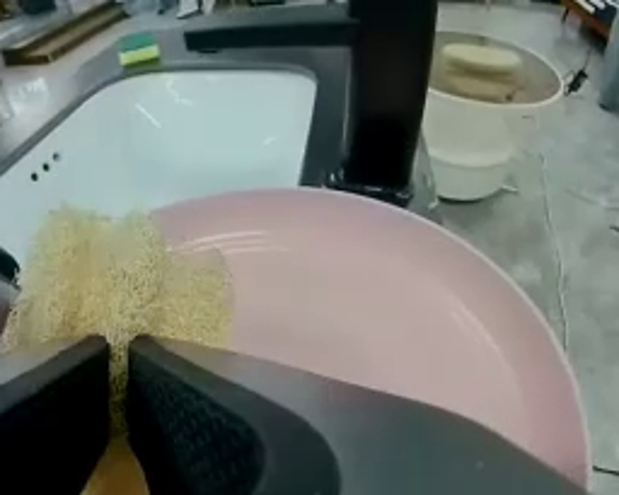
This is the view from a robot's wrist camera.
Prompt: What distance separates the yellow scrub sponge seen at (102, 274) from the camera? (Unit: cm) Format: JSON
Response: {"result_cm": 9.2}

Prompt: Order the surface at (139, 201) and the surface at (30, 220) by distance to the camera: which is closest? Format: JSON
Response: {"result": "surface at (30, 220)"}

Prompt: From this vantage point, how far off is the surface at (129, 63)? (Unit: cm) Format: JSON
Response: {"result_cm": 43.1}

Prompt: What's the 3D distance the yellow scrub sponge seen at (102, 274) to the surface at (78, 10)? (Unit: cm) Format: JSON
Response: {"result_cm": 432.9}

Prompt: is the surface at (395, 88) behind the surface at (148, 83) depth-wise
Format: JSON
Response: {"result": false}

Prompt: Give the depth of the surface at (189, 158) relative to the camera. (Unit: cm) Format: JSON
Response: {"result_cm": 44.0}

